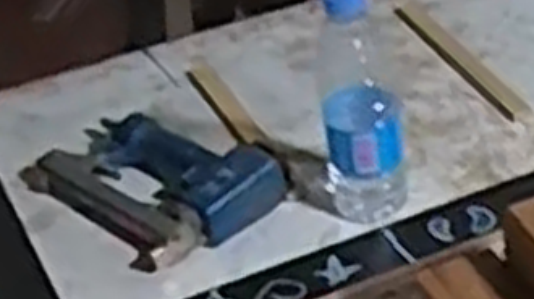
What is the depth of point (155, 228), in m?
1.075
